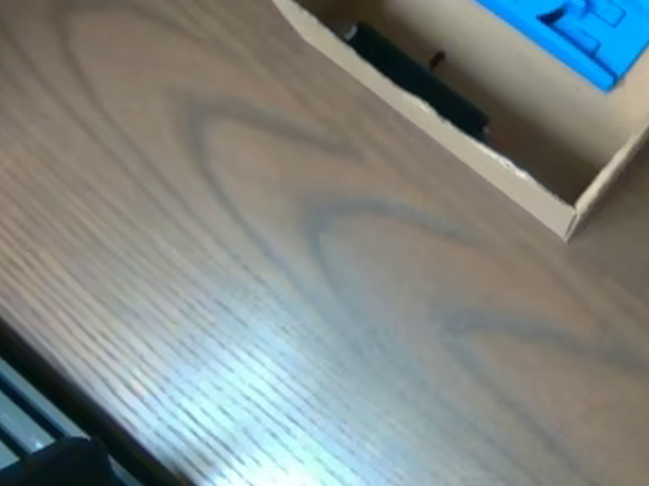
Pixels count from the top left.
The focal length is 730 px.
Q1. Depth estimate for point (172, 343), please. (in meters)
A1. 0.43 meters from the camera.

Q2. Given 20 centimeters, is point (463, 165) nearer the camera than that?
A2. No.

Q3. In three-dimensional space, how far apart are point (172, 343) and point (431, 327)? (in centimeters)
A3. roughly 15 centimeters

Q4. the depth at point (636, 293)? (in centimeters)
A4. Roughly 37 centimeters.

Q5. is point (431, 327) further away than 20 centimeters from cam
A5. Yes.

